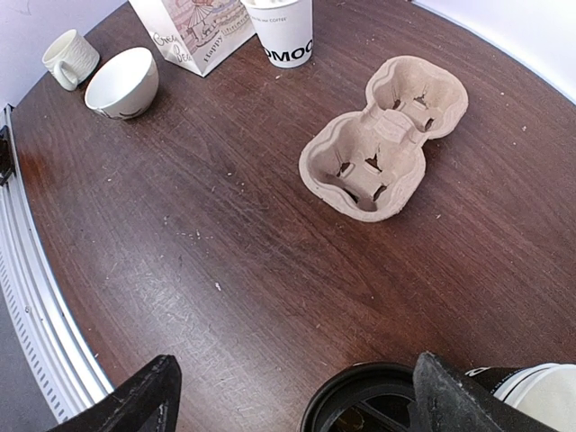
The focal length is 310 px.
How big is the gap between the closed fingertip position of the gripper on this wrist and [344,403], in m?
0.078

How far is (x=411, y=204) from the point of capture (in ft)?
0.967

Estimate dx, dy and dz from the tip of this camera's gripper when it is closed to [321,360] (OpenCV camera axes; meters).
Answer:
(0.025, 0.079, 0.165)

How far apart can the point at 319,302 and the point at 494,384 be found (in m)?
0.169

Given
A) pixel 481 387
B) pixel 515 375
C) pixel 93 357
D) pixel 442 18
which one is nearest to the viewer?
pixel 481 387

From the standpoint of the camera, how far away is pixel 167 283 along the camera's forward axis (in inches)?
11.93

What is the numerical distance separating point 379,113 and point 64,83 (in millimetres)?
557

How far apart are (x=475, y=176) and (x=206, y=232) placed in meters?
0.300

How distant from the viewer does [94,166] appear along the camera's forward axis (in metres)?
0.380

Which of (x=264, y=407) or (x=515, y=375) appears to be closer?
(x=515, y=375)

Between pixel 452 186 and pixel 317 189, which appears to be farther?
pixel 452 186

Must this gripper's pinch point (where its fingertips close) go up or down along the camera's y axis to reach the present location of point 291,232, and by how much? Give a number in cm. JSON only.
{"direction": "up", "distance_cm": 3.6}

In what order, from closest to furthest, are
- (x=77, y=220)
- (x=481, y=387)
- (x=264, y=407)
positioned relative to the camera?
(x=481, y=387), (x=264, y=407), (x=77, y=220)

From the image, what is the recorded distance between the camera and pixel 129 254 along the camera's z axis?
0.322 metres

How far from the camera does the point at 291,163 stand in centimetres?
33.0

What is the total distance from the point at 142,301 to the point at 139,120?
0.850ft

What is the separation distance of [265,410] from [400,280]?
0.586 feet

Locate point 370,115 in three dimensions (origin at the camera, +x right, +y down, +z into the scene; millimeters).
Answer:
(80, -100, 295)

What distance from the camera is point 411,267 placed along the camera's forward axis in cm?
27.4

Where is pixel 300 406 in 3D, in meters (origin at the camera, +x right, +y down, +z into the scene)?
(0.007, 0.178, 0.244)

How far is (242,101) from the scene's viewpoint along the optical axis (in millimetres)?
373

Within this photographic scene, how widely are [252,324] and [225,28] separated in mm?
384

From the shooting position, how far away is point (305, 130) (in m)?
0.342

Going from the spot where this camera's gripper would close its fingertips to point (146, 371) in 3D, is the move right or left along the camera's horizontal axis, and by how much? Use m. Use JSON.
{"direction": "left", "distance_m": 0.046}

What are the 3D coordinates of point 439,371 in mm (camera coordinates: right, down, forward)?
(46, 49, 79)

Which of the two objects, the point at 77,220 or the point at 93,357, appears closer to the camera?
the point at 93,357

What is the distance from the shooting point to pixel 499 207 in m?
0.278
